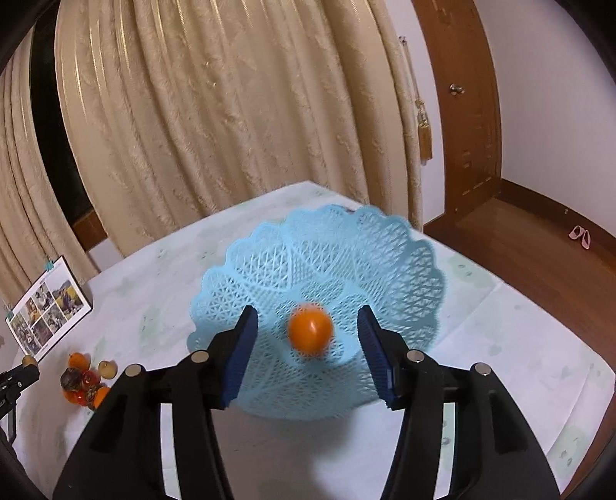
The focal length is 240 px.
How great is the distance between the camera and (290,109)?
681 mm

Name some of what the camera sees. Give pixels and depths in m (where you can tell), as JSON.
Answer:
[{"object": "big orange", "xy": [310, 331], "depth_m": 0.172}, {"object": "photo board", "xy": [46, 307]}, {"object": "blue lattice basket", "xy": [385, 269], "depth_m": 0.231}]

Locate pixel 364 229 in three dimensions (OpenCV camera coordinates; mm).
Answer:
(66, -25, 256)

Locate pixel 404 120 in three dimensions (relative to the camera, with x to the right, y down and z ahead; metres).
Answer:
(0.383, -0.508, 0.757)

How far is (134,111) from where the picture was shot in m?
0.49

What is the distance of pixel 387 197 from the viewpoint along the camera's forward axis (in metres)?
0.90

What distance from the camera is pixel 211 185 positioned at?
0.73 metres

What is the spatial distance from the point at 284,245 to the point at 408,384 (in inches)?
9.04

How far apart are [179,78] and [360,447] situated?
903 mm

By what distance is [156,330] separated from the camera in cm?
26.5

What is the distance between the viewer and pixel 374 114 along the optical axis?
0.73m

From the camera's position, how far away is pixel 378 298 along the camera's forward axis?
222 mm

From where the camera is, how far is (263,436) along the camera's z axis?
13.9cm

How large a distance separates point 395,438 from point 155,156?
84.0 cm

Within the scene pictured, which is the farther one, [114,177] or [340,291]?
[114,177]

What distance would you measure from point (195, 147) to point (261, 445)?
77.8 centimetres

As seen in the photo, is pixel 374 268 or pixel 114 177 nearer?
pixel 374 268

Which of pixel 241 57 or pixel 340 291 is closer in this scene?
pixel 340 291
